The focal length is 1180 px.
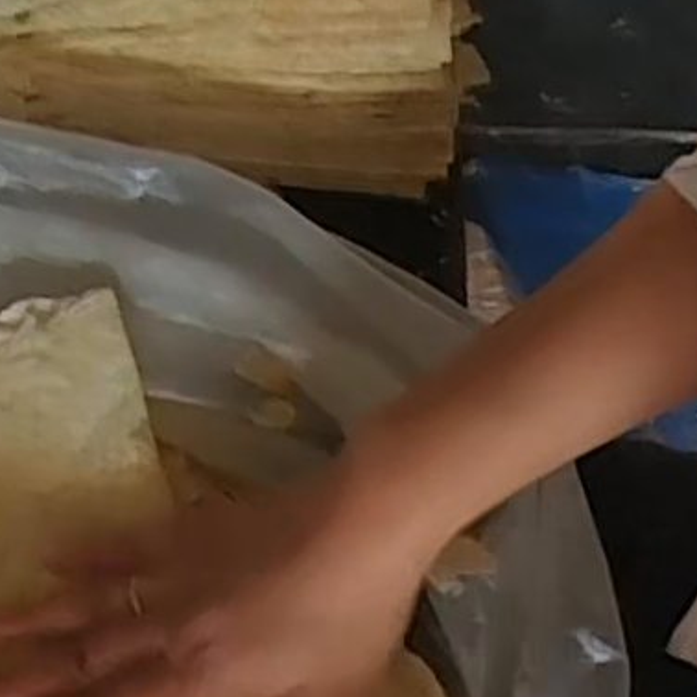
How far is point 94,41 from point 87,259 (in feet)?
0.366

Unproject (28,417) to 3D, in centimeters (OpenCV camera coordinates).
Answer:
(-12.9, 2.8, 48.4)

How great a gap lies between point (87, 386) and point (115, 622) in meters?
0.096

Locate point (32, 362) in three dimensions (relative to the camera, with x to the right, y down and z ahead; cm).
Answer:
(-12.7, 0.5, 48.4)

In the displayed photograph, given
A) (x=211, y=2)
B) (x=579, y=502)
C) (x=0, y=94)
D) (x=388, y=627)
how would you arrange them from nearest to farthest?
(x=388, y=627)
(x=579, y=502)
(x=211, y=2)
(x=0, y=94)

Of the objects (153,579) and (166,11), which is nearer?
(153,579)

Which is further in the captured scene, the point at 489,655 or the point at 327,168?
the point at 327,168

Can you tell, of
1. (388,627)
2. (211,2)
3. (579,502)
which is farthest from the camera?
(211,2)

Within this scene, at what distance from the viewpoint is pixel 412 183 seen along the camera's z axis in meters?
0.606

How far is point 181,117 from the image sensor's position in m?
0.585

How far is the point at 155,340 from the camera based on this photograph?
506mm

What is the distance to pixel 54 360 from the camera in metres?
0.484

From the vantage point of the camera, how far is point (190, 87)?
0.568m

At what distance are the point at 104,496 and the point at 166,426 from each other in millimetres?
38

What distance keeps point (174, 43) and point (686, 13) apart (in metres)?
1.528

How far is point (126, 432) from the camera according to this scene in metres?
0.489

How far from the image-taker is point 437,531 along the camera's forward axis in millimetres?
409

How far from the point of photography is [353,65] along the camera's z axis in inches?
21.62

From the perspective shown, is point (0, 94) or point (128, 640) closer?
point (128, 640)

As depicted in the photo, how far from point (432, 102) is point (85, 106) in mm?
169

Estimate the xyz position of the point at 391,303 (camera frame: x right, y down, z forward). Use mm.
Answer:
(18, -19, 500)

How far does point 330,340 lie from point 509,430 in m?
0.116

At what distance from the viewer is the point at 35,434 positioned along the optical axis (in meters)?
0.484
